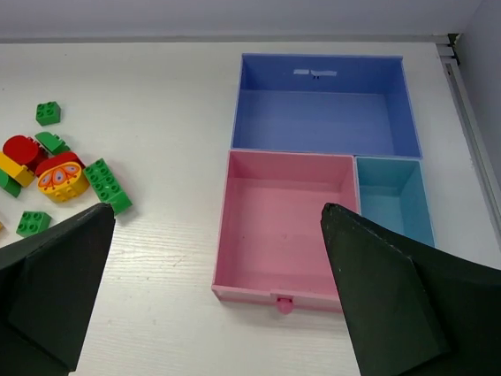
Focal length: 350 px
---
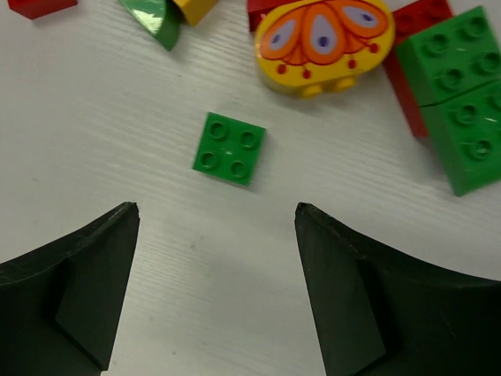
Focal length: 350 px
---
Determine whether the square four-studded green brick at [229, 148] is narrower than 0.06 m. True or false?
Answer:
true
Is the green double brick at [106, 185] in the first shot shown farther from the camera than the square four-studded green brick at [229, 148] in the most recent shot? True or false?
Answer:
true
